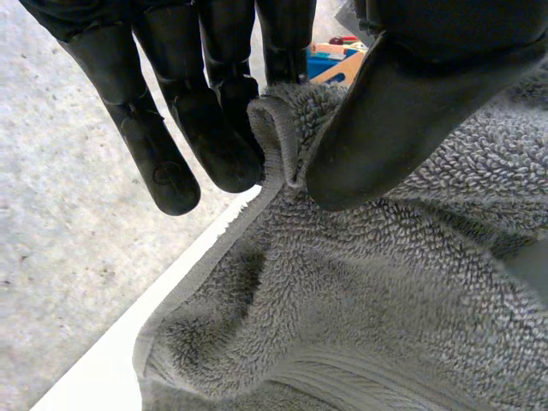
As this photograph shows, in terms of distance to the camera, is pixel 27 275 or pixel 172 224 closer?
pixel 27 275

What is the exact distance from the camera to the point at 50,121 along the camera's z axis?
0.565 meters

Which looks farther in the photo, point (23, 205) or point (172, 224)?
point (172, 224)

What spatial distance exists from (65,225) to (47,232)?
2.8 cm

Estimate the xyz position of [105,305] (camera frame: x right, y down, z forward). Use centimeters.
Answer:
(-27.9, 16.0, 55.1)

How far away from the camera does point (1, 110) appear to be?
0.512 metres

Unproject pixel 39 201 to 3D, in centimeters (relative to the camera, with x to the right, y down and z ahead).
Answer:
(-36.6, -1.0, 51.8)

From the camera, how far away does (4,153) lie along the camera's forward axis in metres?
0.500

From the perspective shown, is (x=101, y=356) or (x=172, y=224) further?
(x=172, y=224)

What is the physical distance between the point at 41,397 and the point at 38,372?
33 millimetres

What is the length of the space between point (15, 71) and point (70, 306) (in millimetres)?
391

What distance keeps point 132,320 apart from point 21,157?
1.003ft

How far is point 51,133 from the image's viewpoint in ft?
1.838

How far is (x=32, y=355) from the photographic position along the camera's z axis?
1.504ft

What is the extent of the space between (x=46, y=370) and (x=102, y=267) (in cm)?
16.3

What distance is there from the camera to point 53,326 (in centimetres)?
48.7

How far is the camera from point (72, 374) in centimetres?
46.8

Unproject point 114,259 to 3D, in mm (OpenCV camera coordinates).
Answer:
(-280, 90, 583)

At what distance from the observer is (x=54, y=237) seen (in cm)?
52.1

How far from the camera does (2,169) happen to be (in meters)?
0.491

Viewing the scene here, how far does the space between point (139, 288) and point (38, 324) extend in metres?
0.161
